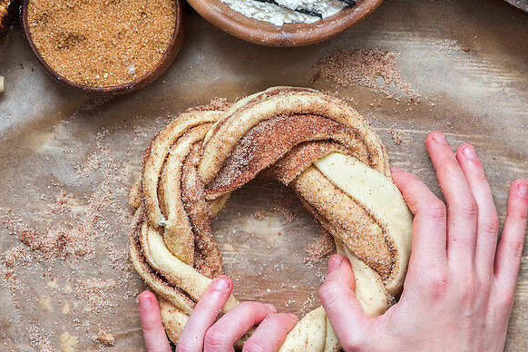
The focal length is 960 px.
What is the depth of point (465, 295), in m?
0.57
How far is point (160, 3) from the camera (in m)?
0.57
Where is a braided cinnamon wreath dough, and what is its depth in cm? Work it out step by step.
Location: (286, 157)
Opposite edges: (132, 197), (407, 209)
Apparent size = √((407 − 132)² + (209 − 197)²) = 275 px
Physical size ≈ 16.4 cm
Depth = focal length × physical size ÷ apparent size = 960 × 16.4 ÷ 275 = 57.3 cm
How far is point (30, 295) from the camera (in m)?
0.61
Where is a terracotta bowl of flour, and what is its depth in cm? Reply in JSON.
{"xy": [328, 22], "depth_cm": 56.6}
